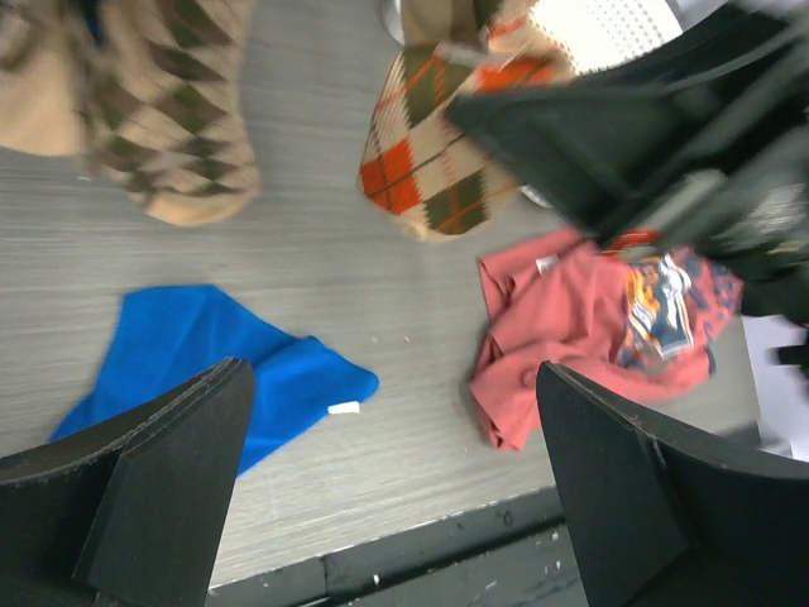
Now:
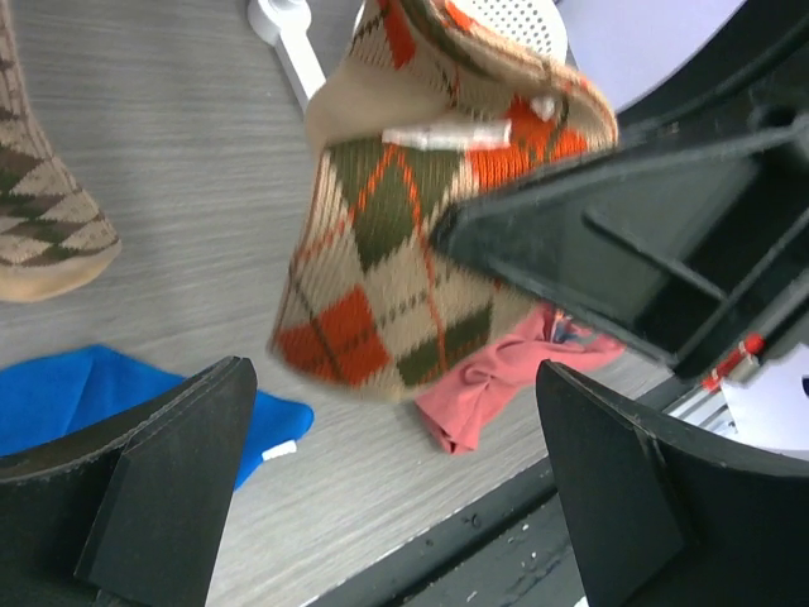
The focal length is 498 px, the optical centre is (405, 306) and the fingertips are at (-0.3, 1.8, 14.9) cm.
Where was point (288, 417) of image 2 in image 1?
[356, 381]
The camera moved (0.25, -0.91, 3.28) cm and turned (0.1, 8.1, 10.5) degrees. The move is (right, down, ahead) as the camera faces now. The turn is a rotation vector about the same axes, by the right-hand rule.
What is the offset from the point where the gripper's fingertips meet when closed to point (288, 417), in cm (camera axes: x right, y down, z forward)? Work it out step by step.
In image 1: (356, 381)
Lens distortion: small
With the camera's turn undone = (356, 381) rotated by (-0.1, -8.1, -10.5) degrees = (299, 398)
Parallax in y = 398 - 417 = -19 px
Pixels from centre = 398 - 306 = 92 px
Depth = (focal length * move down - pixels from centre * move ahead) / parallax = (498 * (-0.91) - 92 * 3.28) / (-19) = (-453.18 - 301.76) / (-19) = -754.94 / (-19) = 39.7 cm
Right of the camera = (x - centre x) * depth / focal length = (288 - 405) * 39.7 / 498 = -9.3 cm
Down from the camera = (y - centre y) * depth / focal length = (417 - 306) * 39.7 / 498 = 8.8 cm
Offset = (right, down, depth) - fingertips = (-9.3, 8.8, 39.7) - (-0.3, 1.8, 14.9) = (-9.0, 7.0, 24.8) cm
Between the fingers? no
